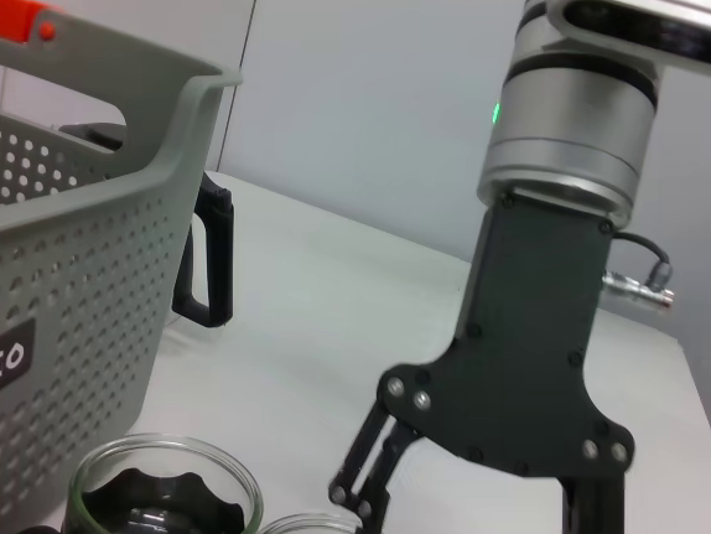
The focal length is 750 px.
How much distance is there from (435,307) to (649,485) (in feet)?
0.824

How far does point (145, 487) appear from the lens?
0.313m

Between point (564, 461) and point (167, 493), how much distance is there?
165mm

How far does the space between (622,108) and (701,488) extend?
1.238 ft

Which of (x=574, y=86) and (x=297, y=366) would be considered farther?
(x=297, y=366)

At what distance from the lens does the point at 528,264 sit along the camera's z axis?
0.828ft

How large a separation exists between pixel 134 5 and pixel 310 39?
0.207 m

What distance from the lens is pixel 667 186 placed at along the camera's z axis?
2.690ft

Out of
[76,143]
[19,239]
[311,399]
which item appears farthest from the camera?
[311,399]

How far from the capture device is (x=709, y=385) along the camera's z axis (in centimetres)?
86.0

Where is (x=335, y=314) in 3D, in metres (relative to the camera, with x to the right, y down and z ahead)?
(-0.017, 0.039, 0.622)

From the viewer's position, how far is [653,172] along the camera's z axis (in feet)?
2.689

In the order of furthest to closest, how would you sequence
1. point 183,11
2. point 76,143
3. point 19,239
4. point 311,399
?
1. point 183,11
2. point 311,399
3. point 76,143
4. point 19,239

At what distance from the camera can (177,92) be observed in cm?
37.5

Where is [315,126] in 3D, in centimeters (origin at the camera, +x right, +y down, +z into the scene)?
(-4.8, -16.7, 90.1)

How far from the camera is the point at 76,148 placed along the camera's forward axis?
0.401 metres

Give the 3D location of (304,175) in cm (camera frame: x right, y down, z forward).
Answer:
(-6.3, -11.2, 92.0)

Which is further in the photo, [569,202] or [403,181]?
[403,181]

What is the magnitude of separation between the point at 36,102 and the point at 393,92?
15.85 inches

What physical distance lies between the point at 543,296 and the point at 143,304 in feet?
0.578

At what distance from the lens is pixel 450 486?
1.431 ft

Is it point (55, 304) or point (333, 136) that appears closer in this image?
point (55, 304)

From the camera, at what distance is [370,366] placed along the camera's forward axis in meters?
0.551
